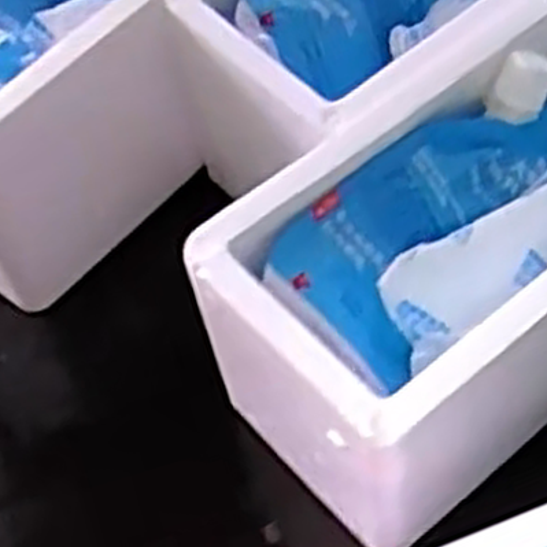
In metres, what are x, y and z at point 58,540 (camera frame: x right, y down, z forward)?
(-0.101, 0.126, 0.528)

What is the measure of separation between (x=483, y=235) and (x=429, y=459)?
0.100 meters

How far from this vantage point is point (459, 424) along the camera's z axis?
42.8 centimetres

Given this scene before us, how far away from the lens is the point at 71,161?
555mm

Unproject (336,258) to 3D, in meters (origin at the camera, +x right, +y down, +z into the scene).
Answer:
(0.027, -0.006, 0.473)

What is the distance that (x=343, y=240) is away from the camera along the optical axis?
1.562ft

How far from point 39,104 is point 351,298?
168mm

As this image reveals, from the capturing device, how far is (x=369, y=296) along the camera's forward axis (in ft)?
1.559

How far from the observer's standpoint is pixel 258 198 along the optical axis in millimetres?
457

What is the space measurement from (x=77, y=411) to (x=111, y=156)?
13.1 centimetres

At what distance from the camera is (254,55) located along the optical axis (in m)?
0.503

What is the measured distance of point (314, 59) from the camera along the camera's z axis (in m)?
0.557

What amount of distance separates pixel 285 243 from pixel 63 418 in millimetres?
174

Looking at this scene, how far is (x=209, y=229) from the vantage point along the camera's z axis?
0.452 metres

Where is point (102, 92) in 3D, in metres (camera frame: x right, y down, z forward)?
(-0.081, -0.087, 0.542)

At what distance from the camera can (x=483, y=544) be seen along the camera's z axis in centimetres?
36.8
